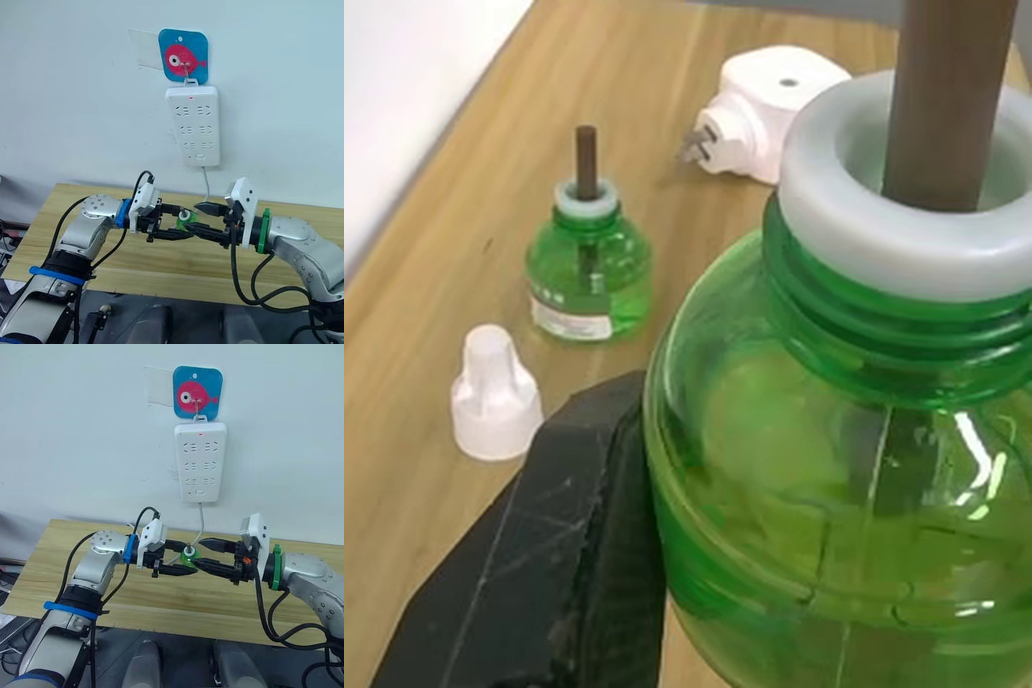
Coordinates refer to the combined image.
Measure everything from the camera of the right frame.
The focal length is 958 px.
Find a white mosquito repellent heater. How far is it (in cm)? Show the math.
Location: (763, 106)
Opposite edges: (714, 174), (800, 49)
Size in the image = sqrt((800 - 714)**2 + (174 - 49)**2) = 152 px
Real size ~ 6.9 cm
Depth = focal length * real size / size in the image = 958 * 6.9 / 152 = 43.5 cm
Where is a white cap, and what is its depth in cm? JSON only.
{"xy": [496, 395], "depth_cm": 28.6}
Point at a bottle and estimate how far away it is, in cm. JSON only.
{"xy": [891, 458], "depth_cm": 6.9}
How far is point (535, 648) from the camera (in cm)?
5.9
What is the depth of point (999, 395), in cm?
7.0
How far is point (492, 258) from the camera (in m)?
0.374
